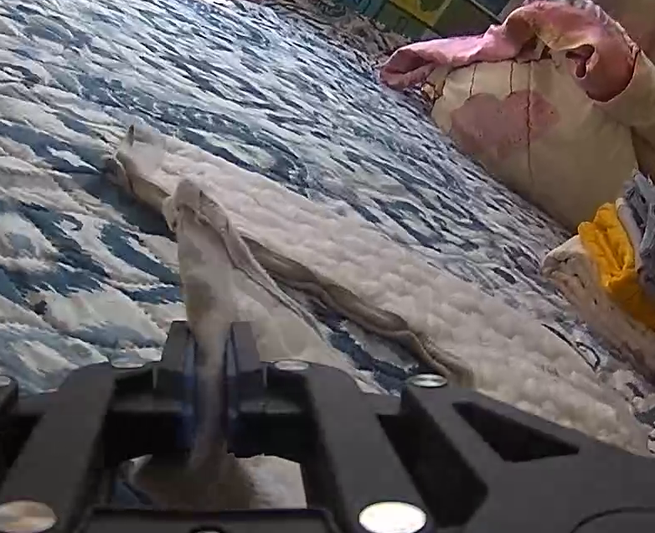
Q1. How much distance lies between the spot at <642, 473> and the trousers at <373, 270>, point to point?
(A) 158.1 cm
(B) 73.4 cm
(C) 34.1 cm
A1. C

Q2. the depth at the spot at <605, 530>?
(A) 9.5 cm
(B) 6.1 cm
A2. B

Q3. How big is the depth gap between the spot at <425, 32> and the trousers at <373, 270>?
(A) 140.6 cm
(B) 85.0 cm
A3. A

